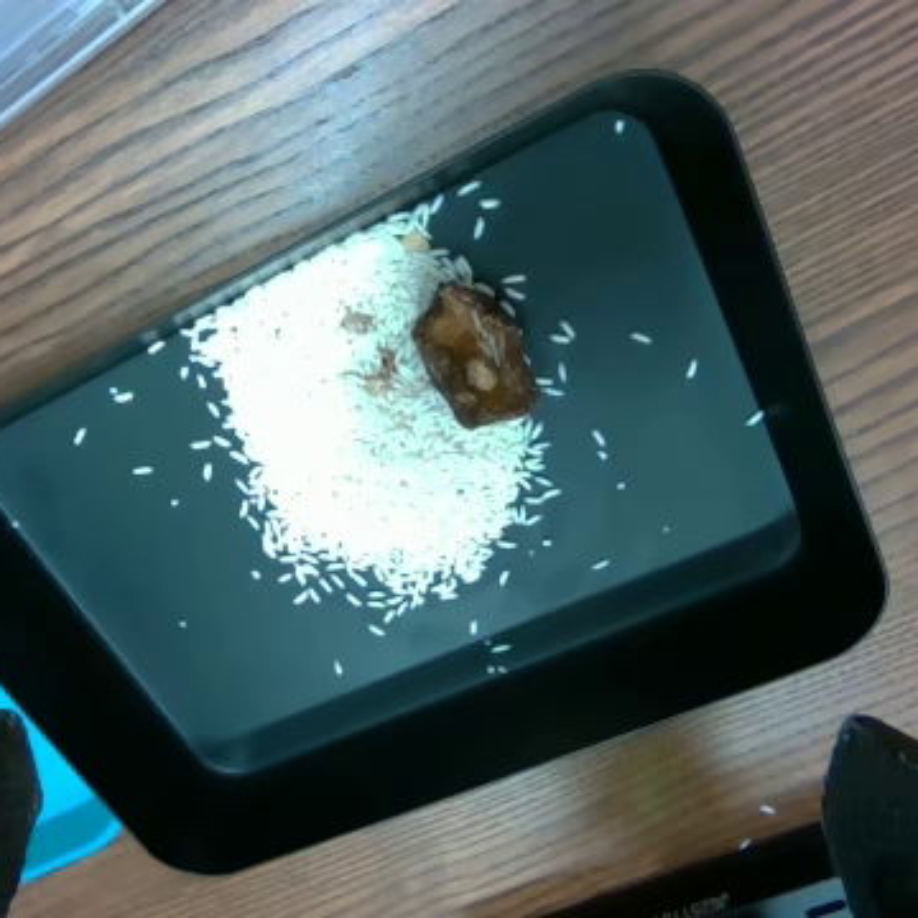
Which side would I find the small brown food scrap at pixel <470, 340> on relative to my fingers, left or right?
Answer: right
Compute the distance along the gripper's forward axis from the finger tips to the small brown food scrap at pixel <470, 340>.
Answer: approx. 0.159 metres
What's the tool-frame vertical offset between the gripper's line and the small brown food scrap at pixel <470, 340>?
Answer: up 0.002 metres
